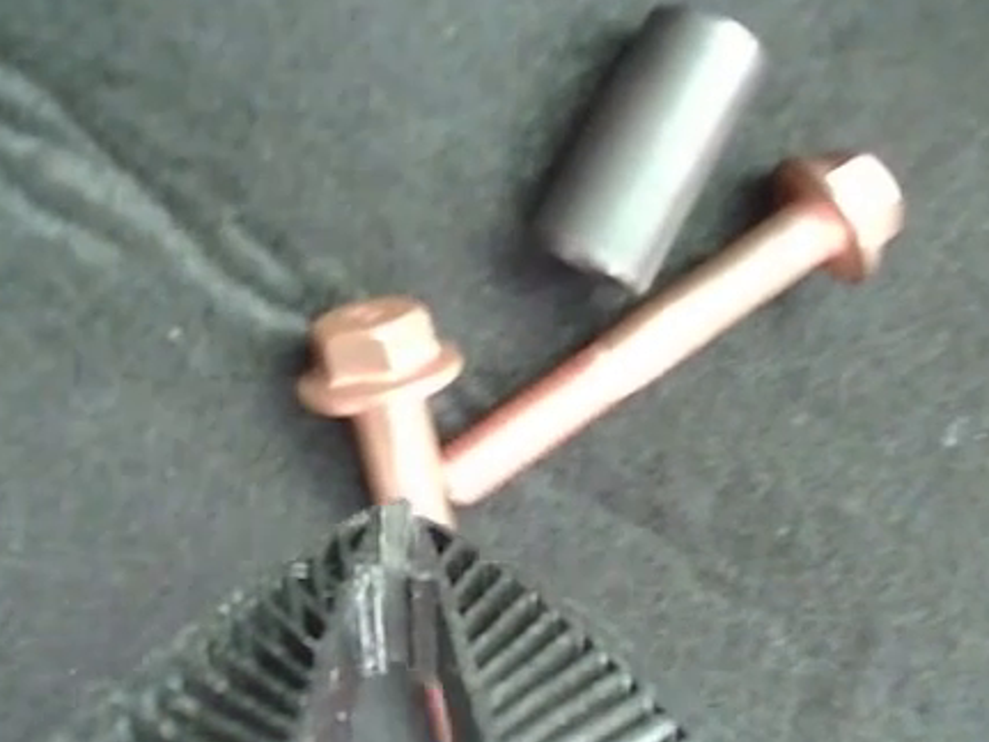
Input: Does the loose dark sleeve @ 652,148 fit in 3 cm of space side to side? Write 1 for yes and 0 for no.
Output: 1
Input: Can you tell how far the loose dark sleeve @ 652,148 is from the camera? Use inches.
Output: Looks like 5.2 in.
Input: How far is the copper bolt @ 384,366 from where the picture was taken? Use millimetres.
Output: The camera is 128 mm from the copper bolt @ 384,366.
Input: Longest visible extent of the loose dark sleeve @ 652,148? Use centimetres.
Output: Looks like 3.6 cm.
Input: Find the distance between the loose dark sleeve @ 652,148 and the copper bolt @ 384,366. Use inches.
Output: roughly 1.7 in
